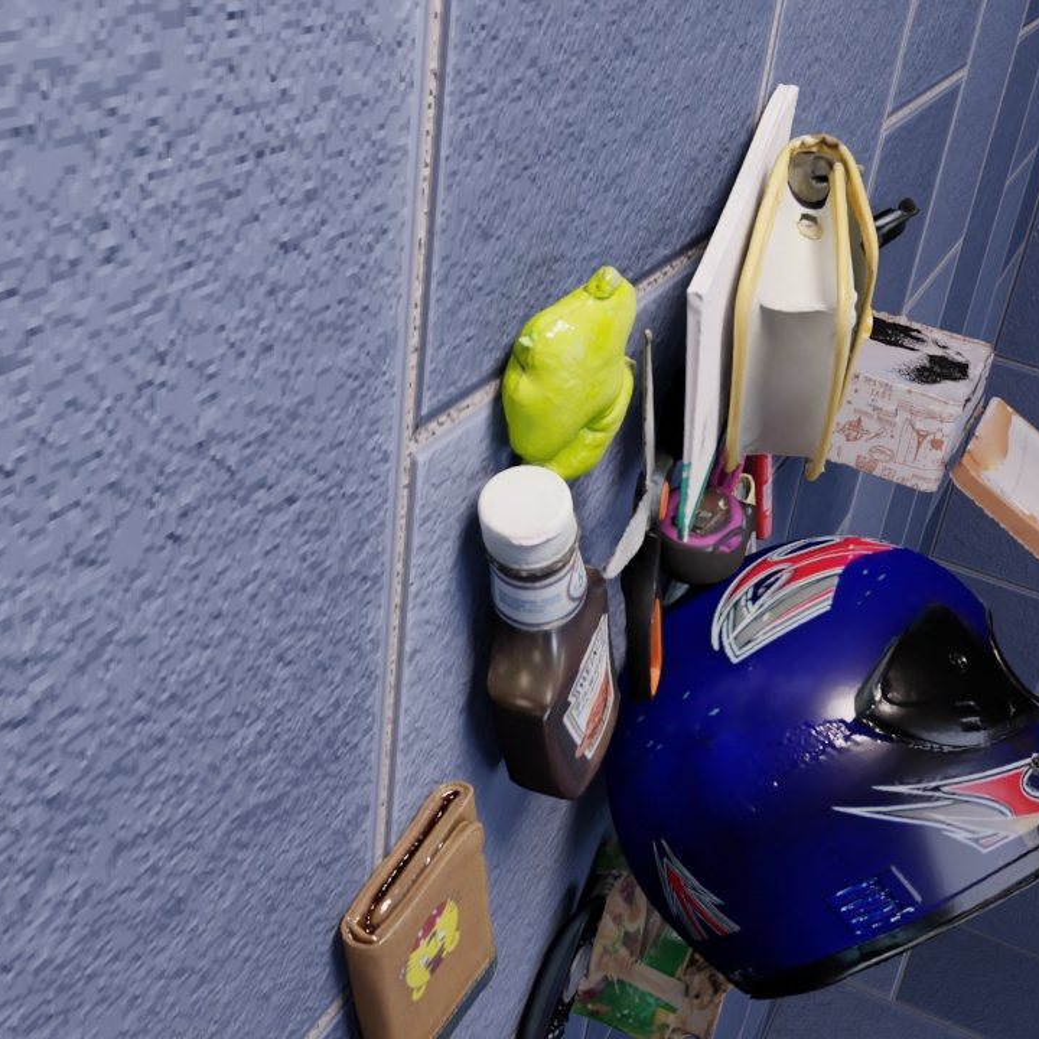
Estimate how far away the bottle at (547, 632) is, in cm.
57.3
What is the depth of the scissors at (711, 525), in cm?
83.3
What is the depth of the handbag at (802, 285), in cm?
70.6
